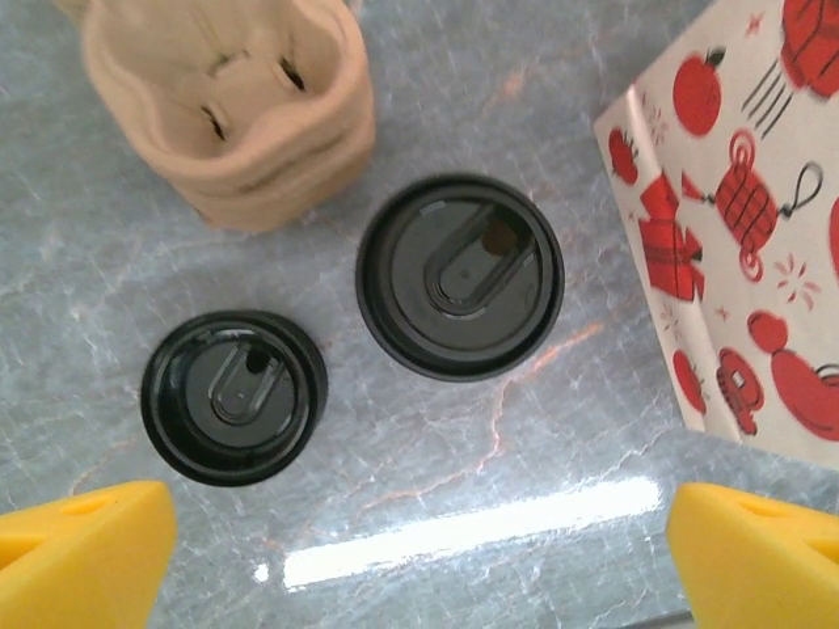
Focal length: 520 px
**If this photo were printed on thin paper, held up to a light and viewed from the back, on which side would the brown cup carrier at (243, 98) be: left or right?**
Right.

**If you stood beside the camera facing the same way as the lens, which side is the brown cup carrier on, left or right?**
Left.

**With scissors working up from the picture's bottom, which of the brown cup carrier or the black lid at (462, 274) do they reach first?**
The black lid.

